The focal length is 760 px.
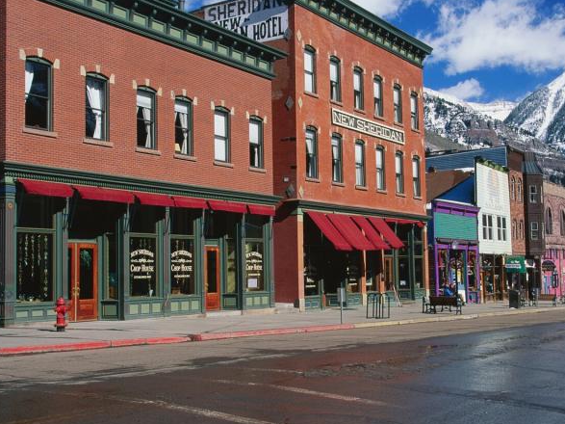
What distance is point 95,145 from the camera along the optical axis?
76.4ft

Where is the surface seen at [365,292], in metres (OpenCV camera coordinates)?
(4.02, 3.89, 36.67)

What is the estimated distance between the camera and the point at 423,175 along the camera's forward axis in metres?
42.2

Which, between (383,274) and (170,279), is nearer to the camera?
(170,279)

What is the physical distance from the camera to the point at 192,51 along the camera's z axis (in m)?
27.0

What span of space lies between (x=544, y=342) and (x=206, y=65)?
51.6 feet

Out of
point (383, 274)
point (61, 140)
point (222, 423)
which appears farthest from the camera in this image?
point (383, 274)

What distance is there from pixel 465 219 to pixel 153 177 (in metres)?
28.4

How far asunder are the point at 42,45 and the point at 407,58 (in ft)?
79.7

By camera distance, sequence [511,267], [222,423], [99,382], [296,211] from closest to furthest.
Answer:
[222,423], [99,382], [296,211], [511,267]

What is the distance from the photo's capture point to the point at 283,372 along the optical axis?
12293 millimetres

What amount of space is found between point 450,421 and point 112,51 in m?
18.8

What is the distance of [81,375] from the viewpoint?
39.6ft

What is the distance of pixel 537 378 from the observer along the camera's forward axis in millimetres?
11946

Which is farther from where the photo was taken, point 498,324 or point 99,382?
point 498,324

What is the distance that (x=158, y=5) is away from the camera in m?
25.2

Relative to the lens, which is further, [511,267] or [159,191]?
[511,267]

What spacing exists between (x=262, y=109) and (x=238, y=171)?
3143 mm

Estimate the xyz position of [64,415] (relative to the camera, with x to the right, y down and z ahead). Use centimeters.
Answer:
(-238, 223, 846)

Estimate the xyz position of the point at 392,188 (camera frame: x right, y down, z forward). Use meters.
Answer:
(5.72, -1.23, 39.34)

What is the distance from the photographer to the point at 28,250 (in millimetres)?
21380

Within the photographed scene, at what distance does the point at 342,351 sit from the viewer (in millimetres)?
16025

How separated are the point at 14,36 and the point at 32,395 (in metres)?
14.0
